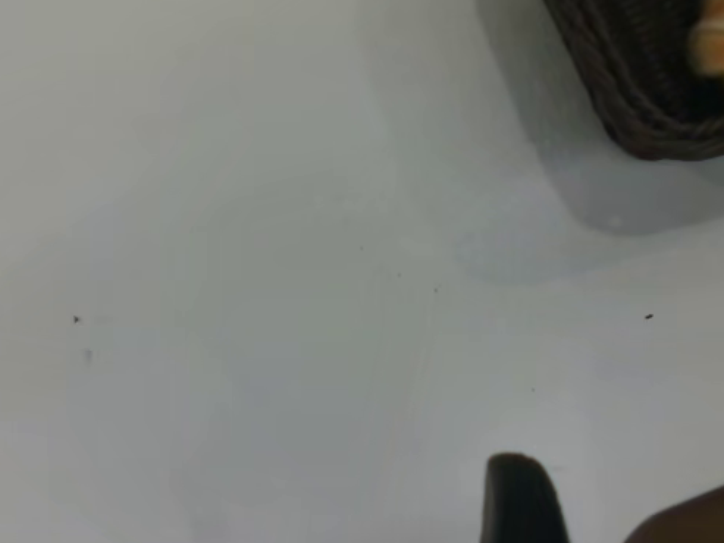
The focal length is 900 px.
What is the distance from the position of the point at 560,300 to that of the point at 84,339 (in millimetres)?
253

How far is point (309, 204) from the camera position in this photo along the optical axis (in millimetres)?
493

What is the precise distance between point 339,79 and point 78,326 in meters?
0.198

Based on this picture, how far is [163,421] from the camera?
1.530 ft

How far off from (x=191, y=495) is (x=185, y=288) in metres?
0.110

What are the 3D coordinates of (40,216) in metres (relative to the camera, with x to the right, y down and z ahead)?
(-0.179, -0.030, 0.504)

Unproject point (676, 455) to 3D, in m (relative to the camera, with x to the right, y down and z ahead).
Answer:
(0.154, 0.091, 0.441)

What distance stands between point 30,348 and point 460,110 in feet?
0.874

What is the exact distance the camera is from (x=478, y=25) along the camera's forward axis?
0.513m

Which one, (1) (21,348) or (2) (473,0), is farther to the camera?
(2) (473,0)

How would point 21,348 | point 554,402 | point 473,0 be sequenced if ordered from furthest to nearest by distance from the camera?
point 473,0 > point 21,348 > point 554,402

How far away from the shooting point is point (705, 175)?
1.567 feet

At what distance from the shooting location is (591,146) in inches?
19.21

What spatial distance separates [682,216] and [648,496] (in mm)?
146

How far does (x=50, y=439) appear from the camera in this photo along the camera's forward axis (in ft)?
1.538

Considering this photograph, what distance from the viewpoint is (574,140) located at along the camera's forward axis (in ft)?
1.606

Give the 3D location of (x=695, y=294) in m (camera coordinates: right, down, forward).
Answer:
(0.169, 0.012, 0.461)

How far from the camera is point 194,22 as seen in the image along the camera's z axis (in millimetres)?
529

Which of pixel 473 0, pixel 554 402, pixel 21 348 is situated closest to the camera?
pixel 554 402

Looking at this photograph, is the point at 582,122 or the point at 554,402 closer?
the point at 554,402

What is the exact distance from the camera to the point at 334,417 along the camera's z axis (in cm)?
45.9

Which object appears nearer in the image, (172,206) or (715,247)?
(715,247)

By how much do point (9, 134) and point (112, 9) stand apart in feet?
0.309
